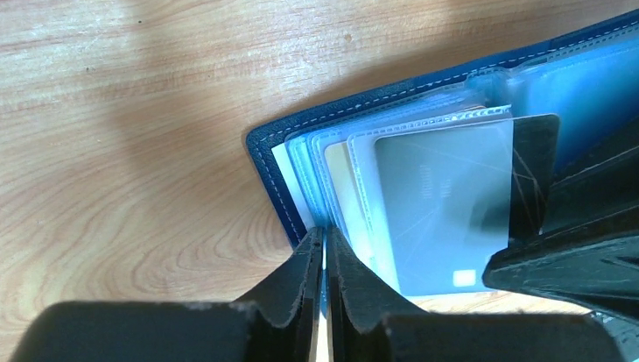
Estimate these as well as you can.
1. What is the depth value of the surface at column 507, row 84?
Around 11.9 cm.
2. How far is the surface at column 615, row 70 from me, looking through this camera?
Around 11.3 cm.
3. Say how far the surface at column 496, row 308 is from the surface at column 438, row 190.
Around 14.6 cm.
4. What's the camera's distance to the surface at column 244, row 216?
Around 13.8 cm.
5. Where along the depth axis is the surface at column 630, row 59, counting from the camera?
Around 11.1 cm.
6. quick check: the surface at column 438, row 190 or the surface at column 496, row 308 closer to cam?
The surface at column 438, row 190.
